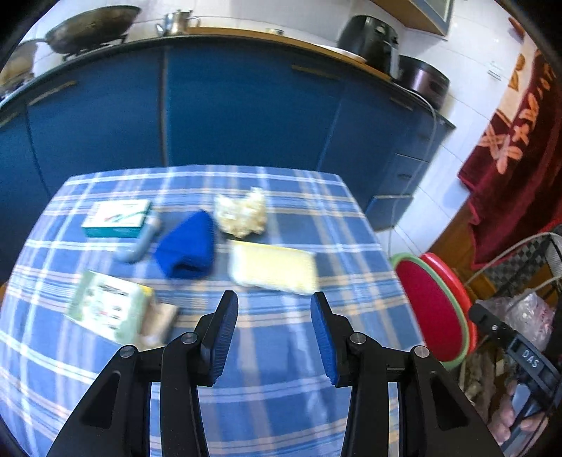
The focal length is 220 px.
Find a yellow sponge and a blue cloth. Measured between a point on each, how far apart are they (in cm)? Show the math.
Yellow sponge: pixel (274, 265), depth ≈ 21.1 cm
Blue cloth: pixel (188, 246), depth ≈ 19.4 cm
Difference in the image plane ≈ 8.4 cm
Depth difference = 21.1 - 19.4 = 1.7 cm
Straight-line distance = √(difference in the image plane² + depth difference²) = √(8.4² + 1.7²) = 8.6 cm
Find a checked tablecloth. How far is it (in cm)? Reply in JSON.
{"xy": [267, 404], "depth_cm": 14.0}
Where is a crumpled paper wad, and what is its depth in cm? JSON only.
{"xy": [242, 212], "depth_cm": 22.8}
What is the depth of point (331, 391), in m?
0.155
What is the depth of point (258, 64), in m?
0.371
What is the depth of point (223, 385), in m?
0.145
